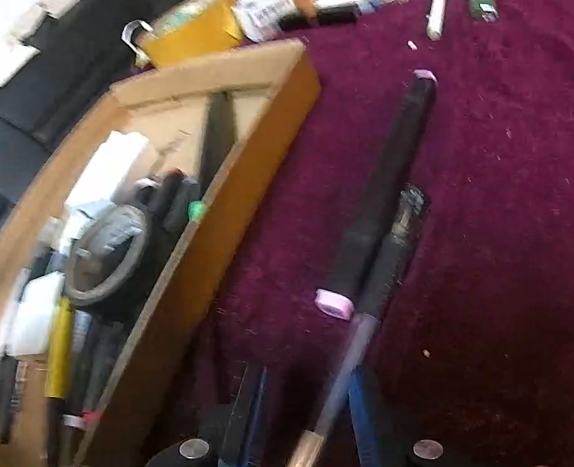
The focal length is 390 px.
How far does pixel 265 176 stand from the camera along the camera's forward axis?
200mm

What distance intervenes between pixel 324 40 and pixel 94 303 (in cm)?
26.0

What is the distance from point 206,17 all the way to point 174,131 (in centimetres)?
13.5

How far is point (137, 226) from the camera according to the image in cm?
18.2

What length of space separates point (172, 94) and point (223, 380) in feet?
0.790

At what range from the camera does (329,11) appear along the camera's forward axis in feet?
0.957

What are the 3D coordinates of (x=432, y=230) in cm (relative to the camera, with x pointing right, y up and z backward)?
(6.0, 0.2, -15.2)

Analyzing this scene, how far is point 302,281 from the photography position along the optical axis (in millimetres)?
164

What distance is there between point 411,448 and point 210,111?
23.6cm

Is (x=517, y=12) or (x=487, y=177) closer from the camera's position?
(x=487, y=177)

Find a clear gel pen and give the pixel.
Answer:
(342, 375)

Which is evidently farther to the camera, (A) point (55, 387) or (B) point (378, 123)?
(B) point (378, 123)

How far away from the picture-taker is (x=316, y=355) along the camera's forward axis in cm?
14.2

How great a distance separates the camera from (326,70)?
0.848 feet

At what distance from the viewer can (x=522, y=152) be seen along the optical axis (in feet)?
0.517

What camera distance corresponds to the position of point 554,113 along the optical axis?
0.536 ft

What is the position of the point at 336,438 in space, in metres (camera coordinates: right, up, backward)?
(0.017, -0.071, -0.120)

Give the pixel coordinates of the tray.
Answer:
(210, 193)

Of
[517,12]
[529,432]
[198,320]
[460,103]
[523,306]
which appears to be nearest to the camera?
[529,432]
